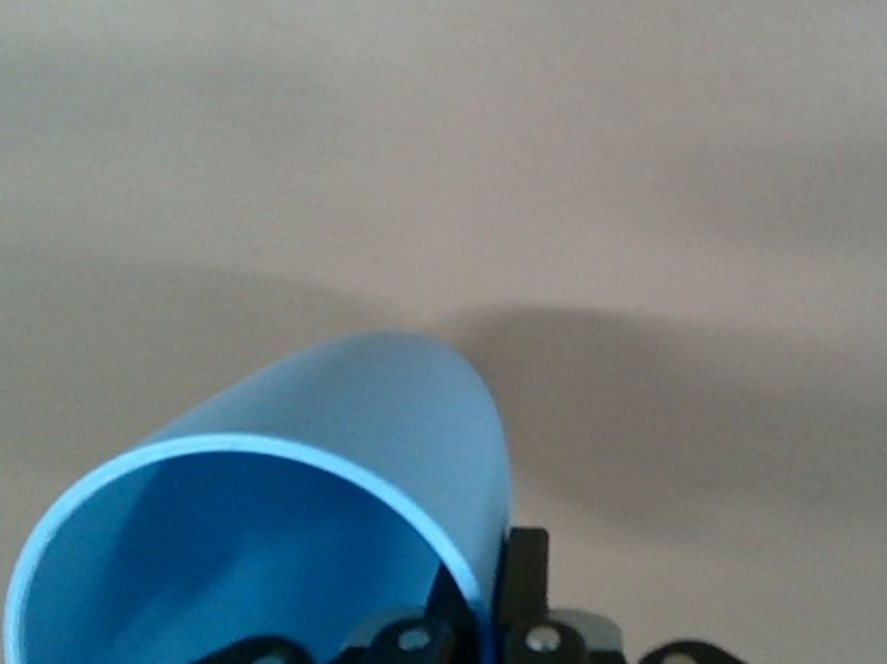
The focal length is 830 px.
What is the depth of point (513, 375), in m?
0.273
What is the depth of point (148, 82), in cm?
25.3
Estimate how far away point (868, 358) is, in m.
0.264
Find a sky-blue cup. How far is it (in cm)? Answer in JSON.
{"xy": [298, 508], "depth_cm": 21.0}
